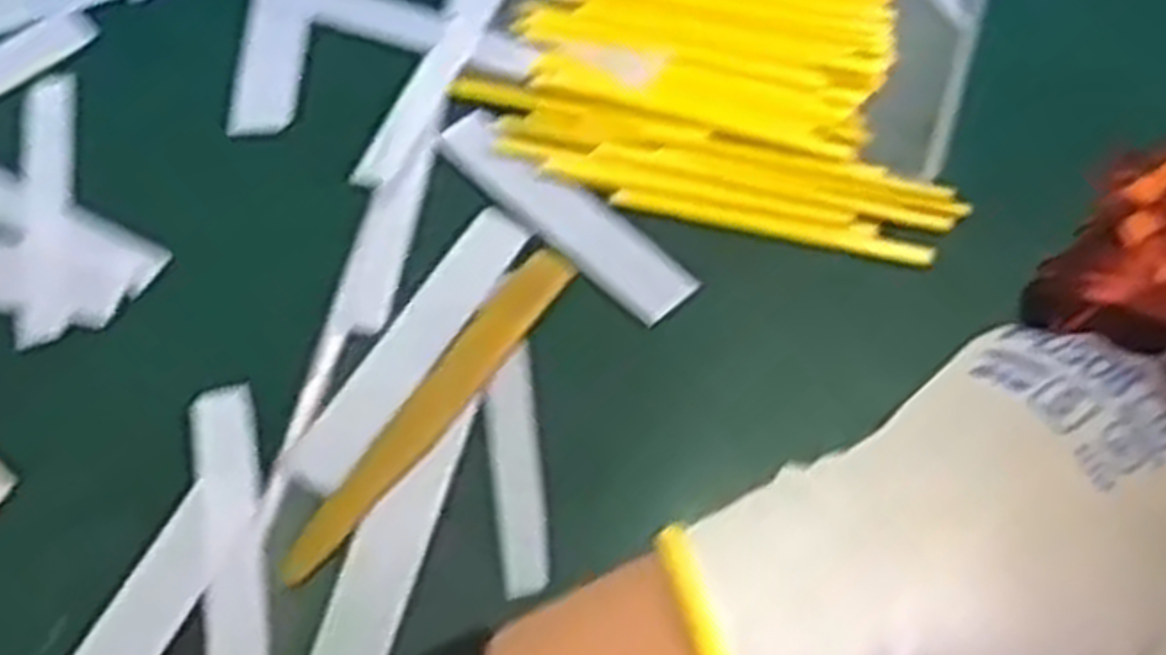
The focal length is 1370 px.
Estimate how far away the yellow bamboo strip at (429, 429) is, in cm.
43.0
